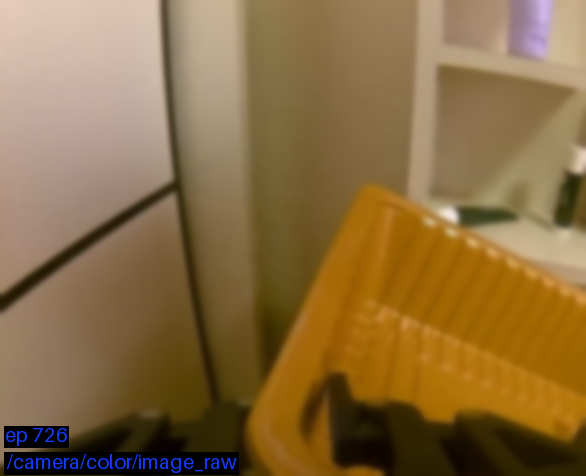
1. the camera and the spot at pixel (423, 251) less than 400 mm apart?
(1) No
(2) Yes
(2)
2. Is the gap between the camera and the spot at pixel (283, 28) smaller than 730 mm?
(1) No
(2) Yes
(2)
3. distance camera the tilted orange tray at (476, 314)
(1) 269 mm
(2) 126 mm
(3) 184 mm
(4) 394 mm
(1)
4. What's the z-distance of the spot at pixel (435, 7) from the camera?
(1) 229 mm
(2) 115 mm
(1)
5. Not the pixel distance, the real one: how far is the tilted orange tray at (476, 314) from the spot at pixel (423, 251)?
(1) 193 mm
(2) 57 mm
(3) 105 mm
(2)
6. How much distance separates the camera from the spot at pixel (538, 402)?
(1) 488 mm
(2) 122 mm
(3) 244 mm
(3)
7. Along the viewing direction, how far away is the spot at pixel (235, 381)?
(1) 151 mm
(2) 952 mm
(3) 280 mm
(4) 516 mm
(4)
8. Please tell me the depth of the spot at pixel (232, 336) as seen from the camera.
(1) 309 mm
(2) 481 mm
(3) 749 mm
(2)
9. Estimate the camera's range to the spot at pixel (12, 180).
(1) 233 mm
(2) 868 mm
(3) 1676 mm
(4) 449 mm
(1)
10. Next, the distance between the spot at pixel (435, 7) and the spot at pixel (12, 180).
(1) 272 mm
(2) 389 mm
(1)
